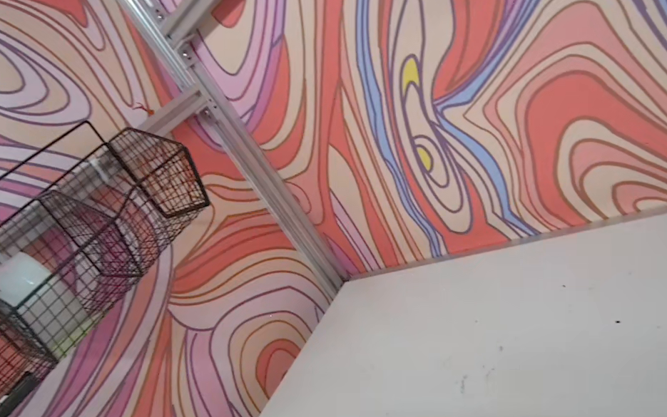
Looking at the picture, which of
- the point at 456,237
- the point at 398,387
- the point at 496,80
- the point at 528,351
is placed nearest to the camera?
the point at 528,351

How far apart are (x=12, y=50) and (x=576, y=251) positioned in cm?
71.2

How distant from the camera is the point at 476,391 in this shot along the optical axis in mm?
452

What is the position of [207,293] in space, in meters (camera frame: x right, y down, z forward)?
(-0.193, 0.123, 0.713)

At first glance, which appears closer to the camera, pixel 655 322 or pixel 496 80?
pixel 655 322

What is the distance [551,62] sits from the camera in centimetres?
52.4

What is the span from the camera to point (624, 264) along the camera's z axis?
47.7 cm

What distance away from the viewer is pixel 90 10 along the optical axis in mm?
699

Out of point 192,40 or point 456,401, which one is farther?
point 192,40

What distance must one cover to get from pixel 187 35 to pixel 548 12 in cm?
48.3

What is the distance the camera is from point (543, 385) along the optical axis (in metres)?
0.414

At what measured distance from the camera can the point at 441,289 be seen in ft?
2.075

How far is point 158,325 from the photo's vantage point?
65.0 cm

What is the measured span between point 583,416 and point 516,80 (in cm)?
33.4

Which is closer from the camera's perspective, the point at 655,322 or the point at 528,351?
the point at 655,322

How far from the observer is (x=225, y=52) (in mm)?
735

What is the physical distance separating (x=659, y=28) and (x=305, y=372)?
0.538 m

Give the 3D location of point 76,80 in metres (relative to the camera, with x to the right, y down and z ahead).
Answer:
(-0.348, -0.157, 0.658)

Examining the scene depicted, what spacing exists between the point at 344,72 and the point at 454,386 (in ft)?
1.290

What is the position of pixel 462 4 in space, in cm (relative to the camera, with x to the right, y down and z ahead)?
(13.4, -19.6, 54.1)

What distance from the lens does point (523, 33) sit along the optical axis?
524mm

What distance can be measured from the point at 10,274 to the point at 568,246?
1.898ft

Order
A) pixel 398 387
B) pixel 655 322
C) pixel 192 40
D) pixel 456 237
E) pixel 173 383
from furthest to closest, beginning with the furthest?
pixel 192 40 → pixel 456 237 → pixel 173 383 → pixel 398 387 → pixel 655 322
